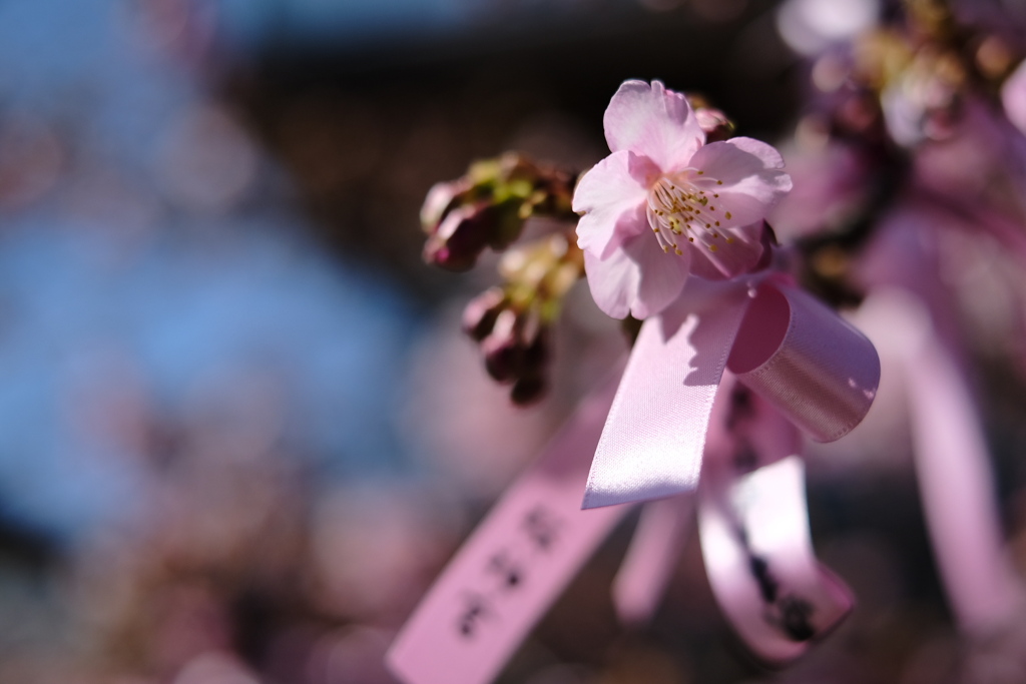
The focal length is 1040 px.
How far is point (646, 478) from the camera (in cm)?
14.2
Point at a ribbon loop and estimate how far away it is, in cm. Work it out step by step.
Location: (667, 399)
Edges: (620, 502), (718, 284)
Apparent size = √((718 - 620)² + (502 - 284)²) = 239 px
Actual size ≈ 3.5 cm
Distance = focal length · actual size / apparent size = 1040 · 3.5 / 239 = 15.2 cm
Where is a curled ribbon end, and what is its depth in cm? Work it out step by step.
Location: (807, 361)
Edges: (751, 303), (860, 421)
Apparent size = √((860 - 751)² + (421 - 303)²) = 161 px
Actual size ≈ 2.3 cm
Distance = focal length · actual size / apparent size = 1040 · 2.3 / 161 = 14.9 cm
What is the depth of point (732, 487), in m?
0.169
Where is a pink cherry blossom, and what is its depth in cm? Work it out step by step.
Location: (670, 202)
Edges: (614, 316), (702, 132)
Apparent size = √((702 - 614)² + (316 - 132)²) = 204 px
Actual size ≈ 2.9 cm
Distance = focal length · actual size / apparent size = 1040 · 2.9 / 204 = 14.8 cm
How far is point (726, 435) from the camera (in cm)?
17.4
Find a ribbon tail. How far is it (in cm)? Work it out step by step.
Location: (765, 540)
Edges: (734, 390), (788, 660)
Apparent size = √((788 - 734)² + (660 - 390)²) = 275 px
Actual size ≈ 4.3 cm
Distance = focal length · actual size / apparent size = 1040 · 4.3 / 275 = 16.3 cm
